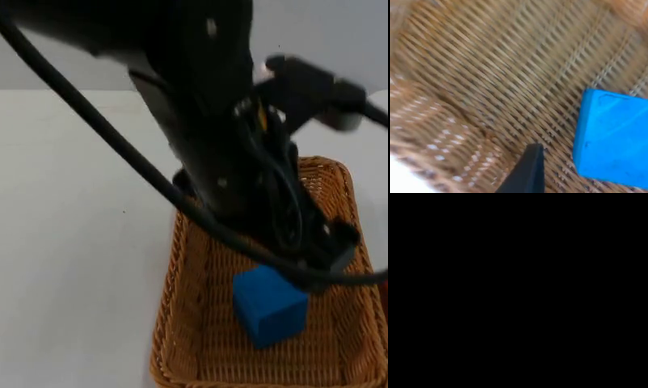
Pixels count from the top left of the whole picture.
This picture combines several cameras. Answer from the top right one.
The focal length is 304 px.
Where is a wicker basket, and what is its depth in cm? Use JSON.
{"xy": [490, 43], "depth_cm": 22.3}
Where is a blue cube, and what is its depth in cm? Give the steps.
Location: (626, 140)
Endpoints: (615, 183), (633, 96)
Apparent size = √((633 − 615)² + (183 − 96)²) = 89 px
True size ≈ 4.9 cm
Depth = focal length × true size / apparent size = 304 × 4.9 / 89 = 16.7 cm
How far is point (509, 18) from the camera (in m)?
0.223
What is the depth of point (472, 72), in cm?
22.4
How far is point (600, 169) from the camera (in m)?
0.171
